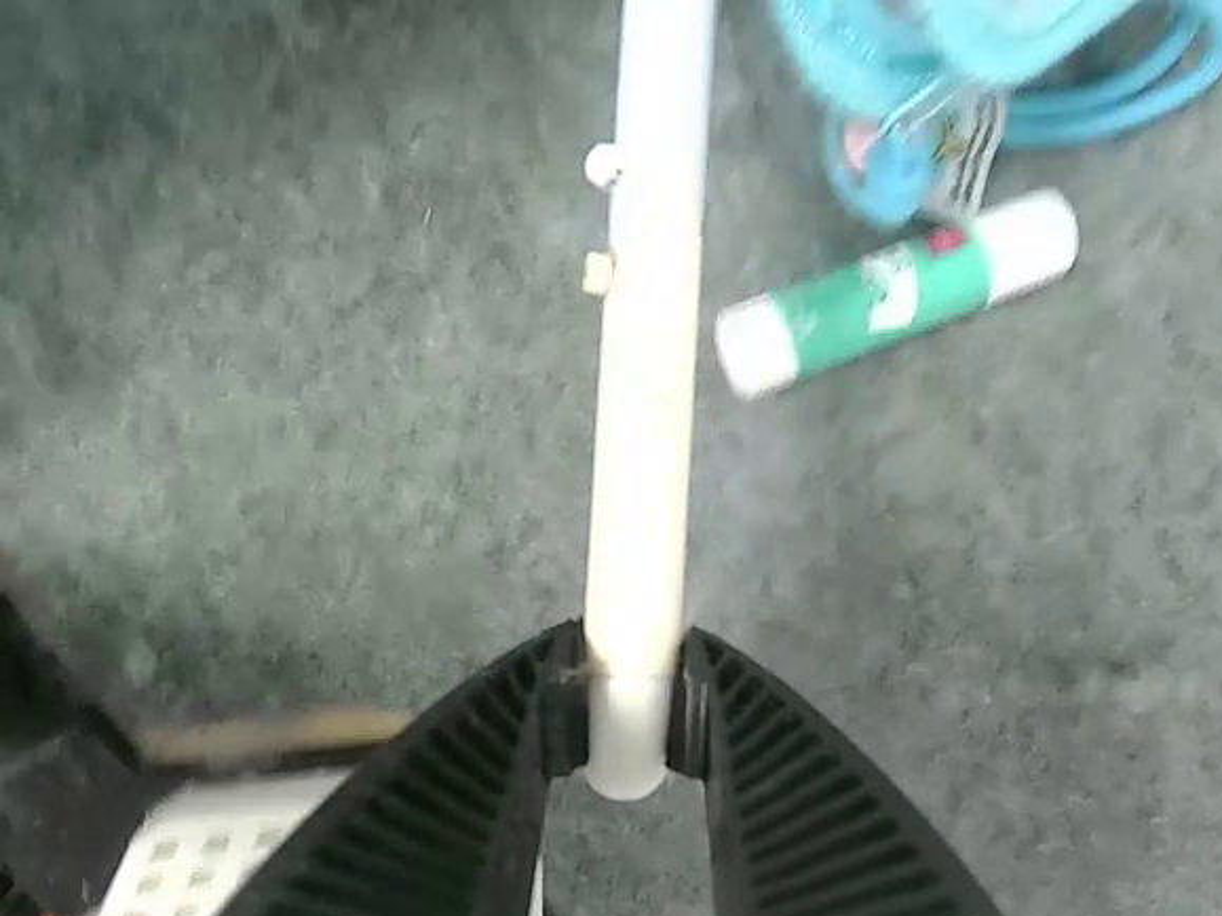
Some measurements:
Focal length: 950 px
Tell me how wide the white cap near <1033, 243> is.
24mm.
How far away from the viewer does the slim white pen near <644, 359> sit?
125mm.
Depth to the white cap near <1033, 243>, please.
233mm.
